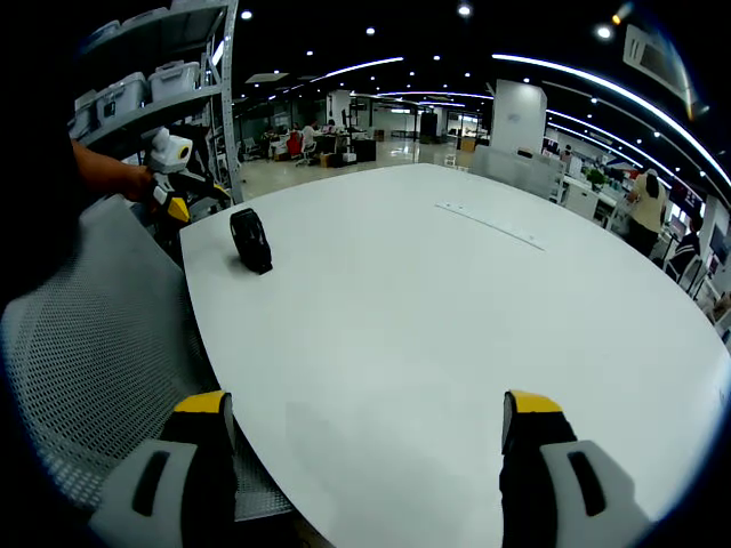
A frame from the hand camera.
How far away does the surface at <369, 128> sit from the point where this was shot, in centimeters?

519.8 centimeters.

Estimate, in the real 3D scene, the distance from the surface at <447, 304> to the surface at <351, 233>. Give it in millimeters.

236 millimeters.

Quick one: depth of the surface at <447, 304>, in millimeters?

296 millimeters.

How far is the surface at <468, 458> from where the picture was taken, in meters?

0.147 meters.

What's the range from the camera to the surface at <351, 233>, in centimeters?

44.9 centimeters.

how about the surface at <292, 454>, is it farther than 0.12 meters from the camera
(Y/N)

Y.

